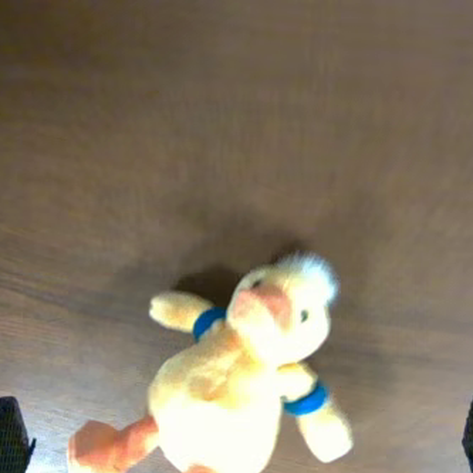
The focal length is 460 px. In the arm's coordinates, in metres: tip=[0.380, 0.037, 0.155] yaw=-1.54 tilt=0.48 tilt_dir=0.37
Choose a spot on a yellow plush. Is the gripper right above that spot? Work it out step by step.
Yellow plush: at (226, 384)
Going straight down, the gripper lands at: (295, 328)
Offset right in the picture ≈ -0.029 m
Offset up in the picture ≈ -0.024 m
Picture right, in the arm's axes = (cos(yaw), sin(yaw)) = (cos(-1.54), sin(-1.54)) = (0.031, -1.000)
Picture up, in the arm's axes = (-sin(yaw), cos(yaw)) = (1.000, 0.031)
Move = offset right · picture right + offset up · picture up = -0.029 · (0.031, -1.000) + (-0.024) · (1.000, 0.031) = (-0.025, 0.028) m
Goal = tip + move = (0.380, 0.037) + (-0.025, 0.028) = (0.355, 0.065) m
Distance to move = √((-0.025)² + 0.028²) = 0.038 m
Lined up (within 0.02 m)? 0.038 ≥ 0.02, so no
